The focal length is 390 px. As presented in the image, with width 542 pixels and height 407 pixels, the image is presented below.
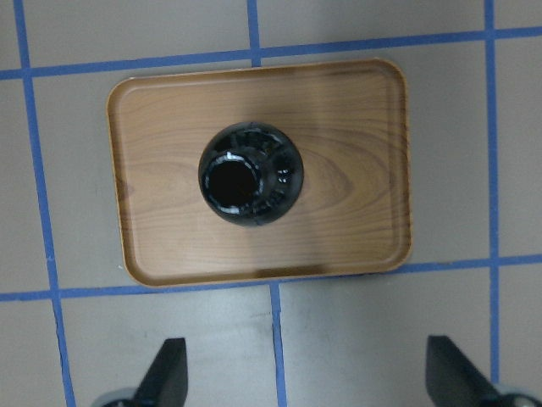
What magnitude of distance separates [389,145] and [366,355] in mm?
237

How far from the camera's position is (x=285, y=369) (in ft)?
1.464

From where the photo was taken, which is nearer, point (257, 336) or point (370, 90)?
point (370, 90)

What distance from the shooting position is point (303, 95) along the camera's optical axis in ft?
1.354

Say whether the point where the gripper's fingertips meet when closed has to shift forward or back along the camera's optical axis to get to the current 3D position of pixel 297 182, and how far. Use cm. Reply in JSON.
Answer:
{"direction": "forward", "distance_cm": 11.2}

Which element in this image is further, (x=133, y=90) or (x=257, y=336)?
(x=257, y=336)

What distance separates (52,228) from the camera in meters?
0.431

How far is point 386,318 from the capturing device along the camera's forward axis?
1.440ft

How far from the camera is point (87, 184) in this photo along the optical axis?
1.395ft

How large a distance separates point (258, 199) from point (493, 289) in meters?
0.339

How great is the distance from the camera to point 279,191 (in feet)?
0.841

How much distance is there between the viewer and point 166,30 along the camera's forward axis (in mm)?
408

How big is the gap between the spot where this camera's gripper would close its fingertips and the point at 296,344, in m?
0.301

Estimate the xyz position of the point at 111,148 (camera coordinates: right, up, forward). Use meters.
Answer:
(-0.172, 0.057, 0.412)

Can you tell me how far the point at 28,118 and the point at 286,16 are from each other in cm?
29.5

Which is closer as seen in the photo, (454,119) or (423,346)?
(454,119)

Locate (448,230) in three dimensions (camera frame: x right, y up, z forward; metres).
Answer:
(0.190, -0.030, 0.428)

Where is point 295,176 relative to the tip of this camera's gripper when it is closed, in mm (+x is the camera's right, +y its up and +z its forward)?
(3, 76, 109)

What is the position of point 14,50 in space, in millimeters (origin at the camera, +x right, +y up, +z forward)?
(-275, 161, 412)

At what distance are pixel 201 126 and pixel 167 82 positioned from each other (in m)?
0.058

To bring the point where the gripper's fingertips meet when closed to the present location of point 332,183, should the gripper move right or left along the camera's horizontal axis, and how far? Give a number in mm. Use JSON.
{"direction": "right", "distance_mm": 50}

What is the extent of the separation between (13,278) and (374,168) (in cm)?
41.8

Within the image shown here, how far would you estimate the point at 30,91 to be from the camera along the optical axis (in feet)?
1.364

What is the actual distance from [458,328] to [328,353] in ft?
0.489

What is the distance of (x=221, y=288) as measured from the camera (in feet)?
1.432
